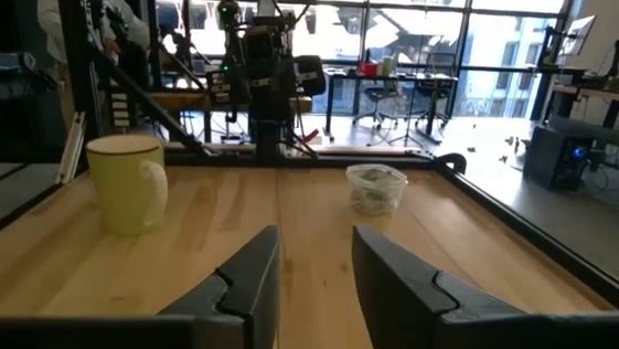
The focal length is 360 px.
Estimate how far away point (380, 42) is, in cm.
419.7
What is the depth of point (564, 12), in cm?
412.5
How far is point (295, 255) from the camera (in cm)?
44.5
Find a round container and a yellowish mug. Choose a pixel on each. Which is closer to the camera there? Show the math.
Round container: at (376, 181), depth ≈ 55.5 cm
Yellowish mug: at (127, 157), depth ≈ 43.1 cm
Depths: 43.1 < 55.5
Closer: yellowish mug
